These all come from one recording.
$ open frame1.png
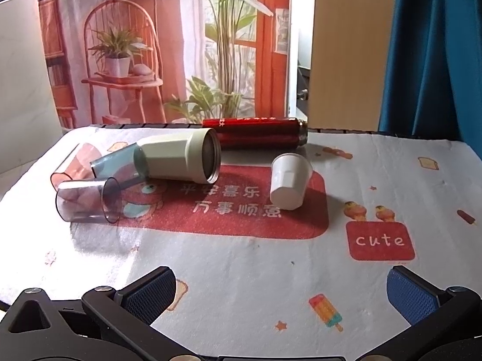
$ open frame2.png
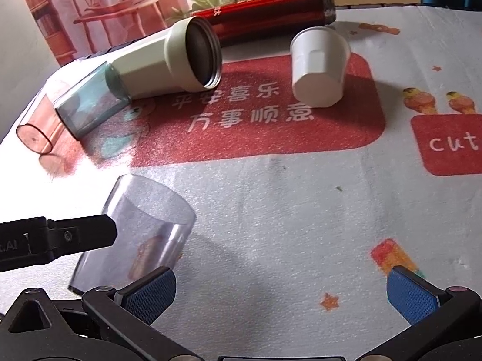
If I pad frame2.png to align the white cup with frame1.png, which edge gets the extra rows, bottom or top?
top
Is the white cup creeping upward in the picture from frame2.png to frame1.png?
no
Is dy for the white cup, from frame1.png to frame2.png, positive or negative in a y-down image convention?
negative
